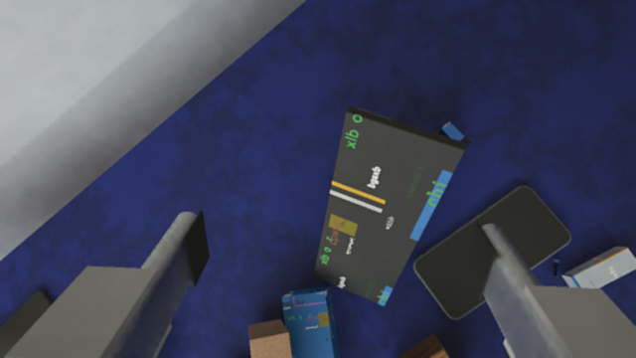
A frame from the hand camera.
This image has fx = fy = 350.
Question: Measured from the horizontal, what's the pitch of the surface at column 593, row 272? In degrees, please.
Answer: 1

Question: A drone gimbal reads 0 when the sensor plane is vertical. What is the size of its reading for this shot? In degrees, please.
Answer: 77

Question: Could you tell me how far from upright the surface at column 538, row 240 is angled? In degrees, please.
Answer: 90

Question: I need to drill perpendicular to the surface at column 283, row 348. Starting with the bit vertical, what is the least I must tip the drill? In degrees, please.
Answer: 22

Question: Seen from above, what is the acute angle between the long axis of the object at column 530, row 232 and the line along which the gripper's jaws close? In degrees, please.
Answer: 37

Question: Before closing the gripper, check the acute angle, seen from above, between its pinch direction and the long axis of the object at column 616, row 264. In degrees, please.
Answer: 31

